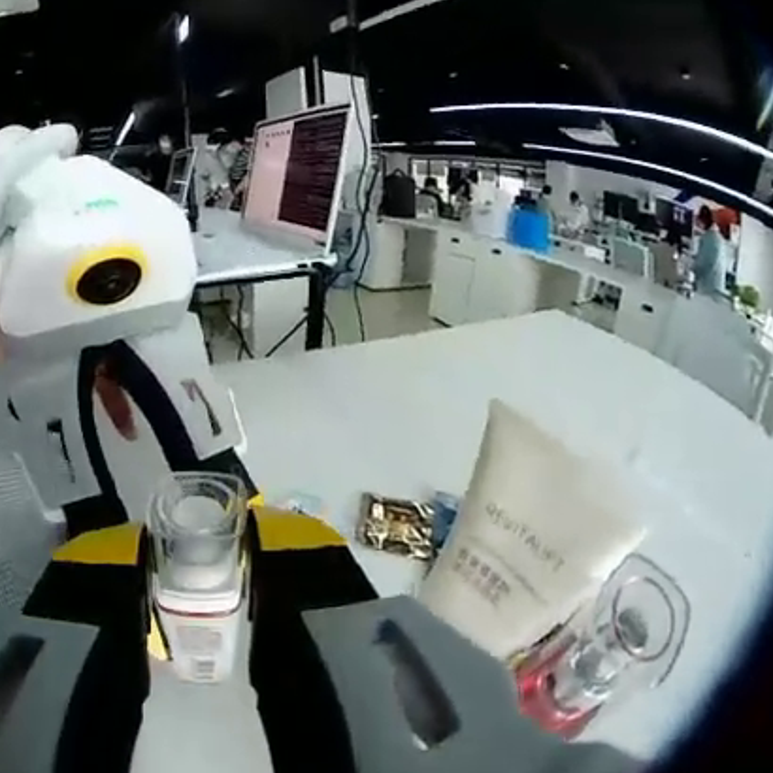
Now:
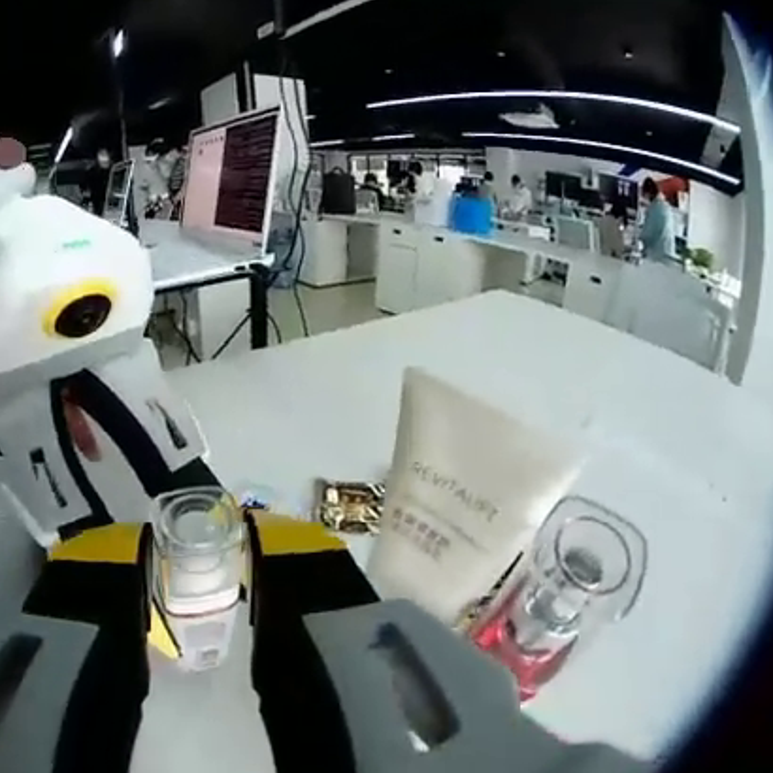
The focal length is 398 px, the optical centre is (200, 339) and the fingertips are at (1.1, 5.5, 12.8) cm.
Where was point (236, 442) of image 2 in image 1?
[286, 445]
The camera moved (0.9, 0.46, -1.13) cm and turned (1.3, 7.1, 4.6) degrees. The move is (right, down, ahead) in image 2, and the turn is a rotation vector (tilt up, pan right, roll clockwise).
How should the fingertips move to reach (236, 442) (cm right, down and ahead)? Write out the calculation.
Same point in image 1: (286, 445)
Lens distortion: small
Without the rotation = (286, 445) rotated by (-1.3, -7.1, -4.6) degrees = (244, 447)
Disparity in x = 244 − 236 = 8 px, too small to triangulate
Depth ≈ 38.6 cm
Right of the camera ≈ 3.6 cm
Down from the camera ≈ 10.2 cm
From the fingertips = (right, down, depth) − fingertips = (3.6, 10.2, 38.6) − (1.1, 5.5, 12.8) = (2.5, 4.7, 25.8) cm
If I closed now, would that point be between the fingertips? no
